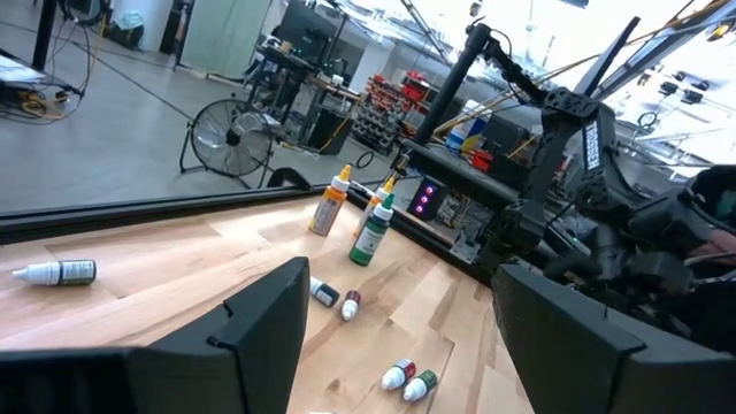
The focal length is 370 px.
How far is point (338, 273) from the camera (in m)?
0.53
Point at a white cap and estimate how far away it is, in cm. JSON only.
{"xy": [349, 305], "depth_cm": 43.4}
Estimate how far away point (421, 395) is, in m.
0.35
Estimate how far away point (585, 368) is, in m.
0.07
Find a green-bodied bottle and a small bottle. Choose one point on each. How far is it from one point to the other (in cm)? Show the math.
Green-bodied bottle: pixel (376, 225), depth ≈ 56.6 cm
Small bottle: pixel (67, 271), depth ≈ 29.9 cm
Offset across the image ≈ 25.6 cm
Depth offset = 56.6 - 29.9 = 26.7 cm
Total distance = sqrt(offset across the image^2 + depth offset^2) = sqrt(25.6^2 + 26.7^2) = 37.0 cm
